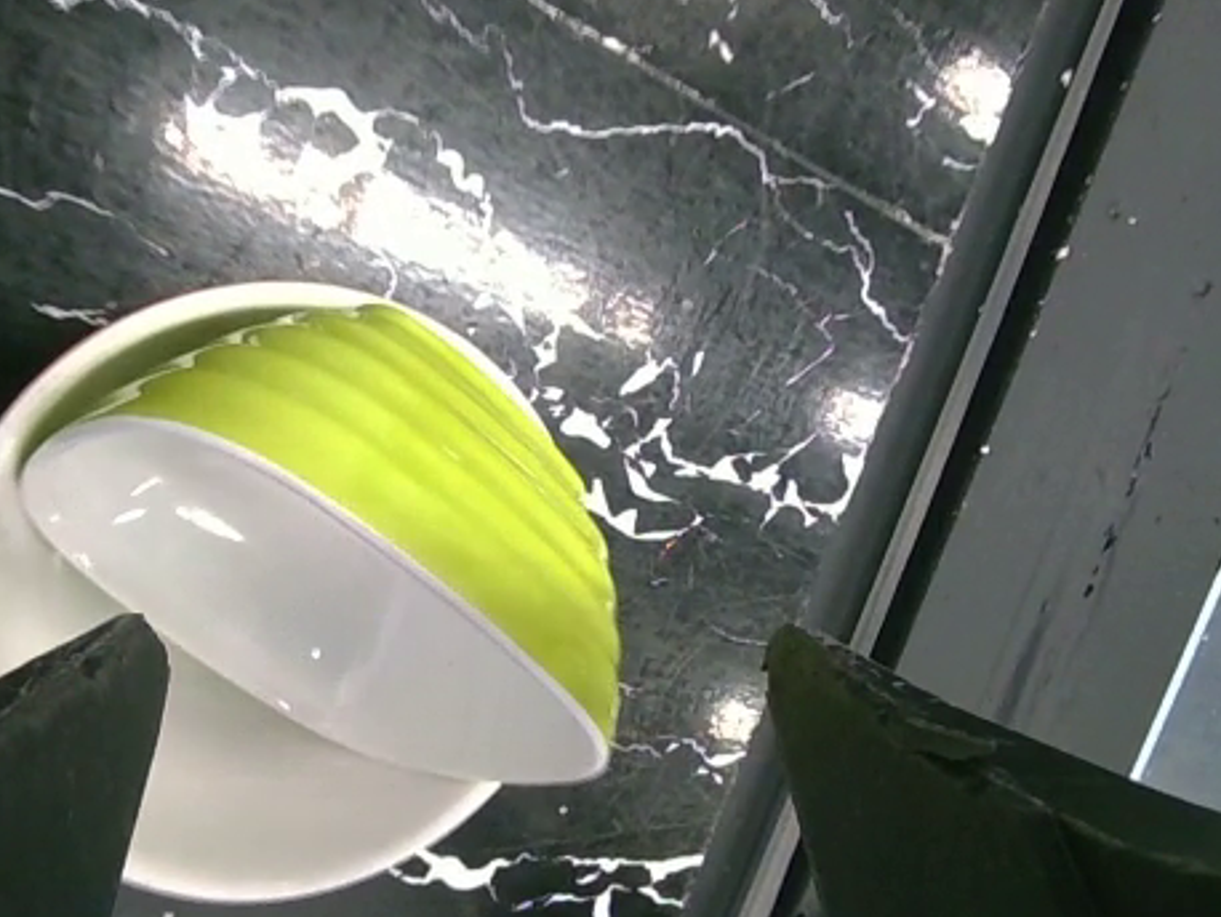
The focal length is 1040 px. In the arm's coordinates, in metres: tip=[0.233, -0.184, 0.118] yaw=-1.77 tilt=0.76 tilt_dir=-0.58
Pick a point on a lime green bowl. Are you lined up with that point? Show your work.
Lime green bowl: at (411, 494)
Spot straight below the gripper: (470, 650)
Error right in the image ≈ -0.009 m
Error up in the image ≈ 0.024 m
Image right, in the arm's axes = (cos(yaw), sin(yaw)) = (cos(-1.77), sin(-1.77)) = (-0.198, -0.980)
Image up, in the arm's axes = (-sin(yaw), cos(yaw)) = (0.980, -0.198)
Move = error right * image right + error up * image up = -0.009 * (-0.198, -0.980) + 0.024 * (0.980, -0.198) = (0.025, 0.004) m
New position = tip + move = (0.233, -0.184) + (0.025, 0.004) = (0.258, -0.180) m
Length of the move = sqrt(0.025^2 + 0.004^2) = 0.025 m
Lined up (within 0.02 m)? 0.025 >= 0.02, so no
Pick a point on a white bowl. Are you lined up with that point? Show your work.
White bowl: at (262, 811)
Spot straight below the gripper: (470, 650)
Error right in the image ≈ -0.022 m
Error up in the image ≈ -0.049 m
Image right, in the arm's axes = (cos(yaw), sin(yaw)) = (cos(-1.77), sin(-1.77)) = (-0.198, -0.980)
Image up, in the arm's axes = (-sin(yaw), cos(yaw)) = (0.980, -0.198)
Move = error right * image right + error up * image up = -0.022 * (-0.198, -0.980) + (-0.049) * (0.980, -0.198) = (-0.044, 0.031) m
New position = tip + move = (0.233, -0.184) + (-0.044, 0.031) = (0.189, -0.153) m
Length of the move = sqrt((-0.044)^2 + 0.031^2) = 0.054 m
Lined up (within 0.02 m)? 0.054 >= 0.02, so no
